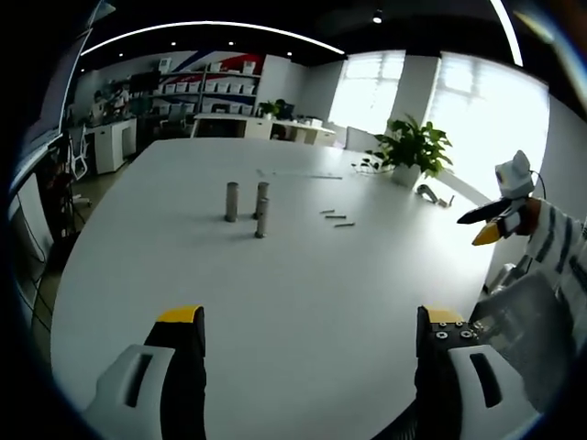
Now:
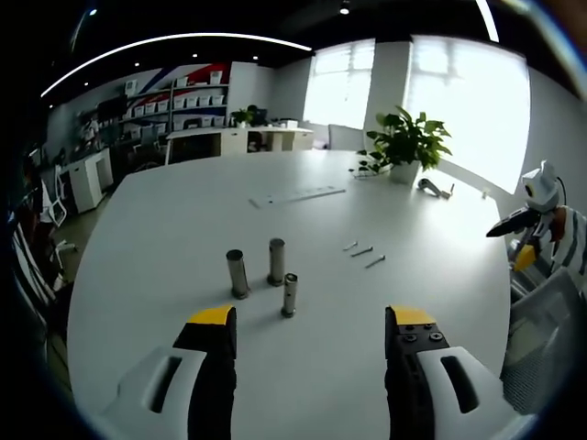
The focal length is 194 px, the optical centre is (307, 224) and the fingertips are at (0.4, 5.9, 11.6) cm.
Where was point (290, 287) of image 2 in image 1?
[262, 206]
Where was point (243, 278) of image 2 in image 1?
[234, 204]
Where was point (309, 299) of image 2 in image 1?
[280, 233]
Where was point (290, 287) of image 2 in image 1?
[263, 206]
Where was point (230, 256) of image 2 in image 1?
[230, 185]
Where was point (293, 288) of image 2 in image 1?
[265, 208]
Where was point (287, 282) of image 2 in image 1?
[261, 202]
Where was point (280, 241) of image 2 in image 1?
[266, 184]
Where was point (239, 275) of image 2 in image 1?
[232, 201]
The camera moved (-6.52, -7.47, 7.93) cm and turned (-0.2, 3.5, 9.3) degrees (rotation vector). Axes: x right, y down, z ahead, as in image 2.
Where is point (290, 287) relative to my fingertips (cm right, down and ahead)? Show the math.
Match in image 1: (262, 206)
Lens distortion: small
Without the rotation = (262, 206) rotated by (0.2, -3.5, -9.3) degrees = (247, 214)
Shift in y = 214 - 287 = -73 px
Pixels from centre = 214 - 224 = -10 px
Depth = (focal length * move down - pixels from centre * move ahead) / shift = (194 * (-7.47) - (-10) * 7.93) / (-73) = (-1449.18 - (-79.3)) / (-73) = -1369.88 / (-73) = 18.8 cm
Right of the camera ~ -1.7 cm
Down from the camera ~ 6.4 cm
Offset = (right, down, depth) - fingertips = (-1.7, 6.4, 18.8) - (0.4, 5.9, 11.6) = (-2.1, 0.5, 7.2) cm
If I closed now, would that point be between the fingertips? no
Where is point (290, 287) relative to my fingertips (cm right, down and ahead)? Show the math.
Match in image 1: (263, 206)
Lens distortion: small
Without the rotation = (263, 206) rotated by (0.2, -3.5, -9.3) degrees = (248, 213)
Shift in y = 213 - 287 = -74 px
Pixels from centre = 213 - 224 = -11 px
Depth = (focal length * move down - pixels from centre * move ahead) / shift = (194 * (-7.47) - (-11) * 7.93) / (-74) = (-1449.18 - (-87.23)) / (-74) = -1361.95 / (-74) = 18.4 cm
Right of the camera ~ -1.7 cm
Down from the camera ~ 6.2 cm
Offset = (right, down, depth) - fingertips = (-1.7, 6.2, 18.4) - (0.4, 5.9, 11.6) = (-2.1, 0.3, 6.8) cm
If I closed now, would that point be between the fingertips? no
